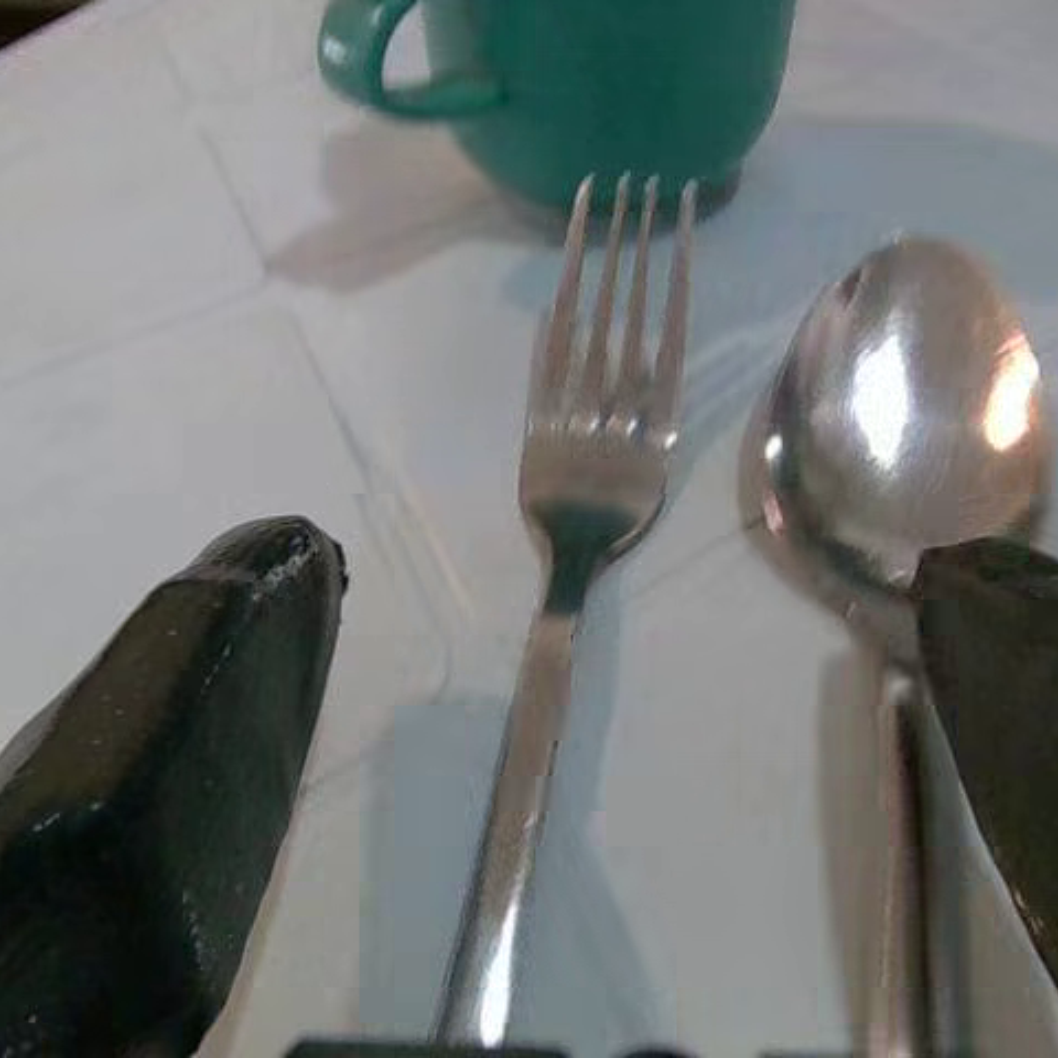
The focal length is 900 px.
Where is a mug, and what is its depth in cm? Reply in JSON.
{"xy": [558, 93], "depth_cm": 16.3}
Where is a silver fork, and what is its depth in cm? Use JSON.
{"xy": [602, 435], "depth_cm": 13.6}
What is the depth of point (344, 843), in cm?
10.5
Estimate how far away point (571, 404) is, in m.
0.140
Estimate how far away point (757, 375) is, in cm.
15.7
